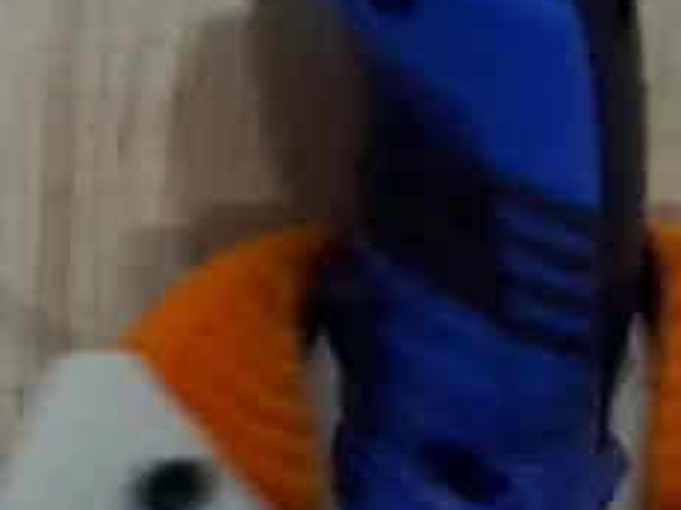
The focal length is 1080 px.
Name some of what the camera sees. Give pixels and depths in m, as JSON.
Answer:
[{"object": "screwdriver", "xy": [473, 231], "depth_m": 0.168}]

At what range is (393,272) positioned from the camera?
176 mm

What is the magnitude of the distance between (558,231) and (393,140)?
30 millimetres

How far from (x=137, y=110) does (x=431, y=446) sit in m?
0.076

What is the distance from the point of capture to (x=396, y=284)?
17.6 centimetres

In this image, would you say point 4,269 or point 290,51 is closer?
point 290,51

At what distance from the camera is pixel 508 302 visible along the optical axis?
0.557 ft

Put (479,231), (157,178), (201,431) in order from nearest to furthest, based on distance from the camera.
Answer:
(201,431), (479,231), (157,178)

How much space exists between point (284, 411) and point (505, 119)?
54 millimetres

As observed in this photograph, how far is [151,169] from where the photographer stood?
0.196 m

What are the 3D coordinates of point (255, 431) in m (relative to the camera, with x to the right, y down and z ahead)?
(-0.011, 0.024, 0.147)

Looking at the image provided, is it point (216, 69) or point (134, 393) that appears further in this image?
point (216, 69)

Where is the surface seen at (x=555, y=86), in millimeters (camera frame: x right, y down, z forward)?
(32, -25, 156)

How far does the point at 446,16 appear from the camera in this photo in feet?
0.519

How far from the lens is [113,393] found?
0.506 feet

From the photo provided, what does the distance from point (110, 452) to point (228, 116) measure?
0.225 ft

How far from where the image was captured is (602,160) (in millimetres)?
160

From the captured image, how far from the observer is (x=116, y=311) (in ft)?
0.699
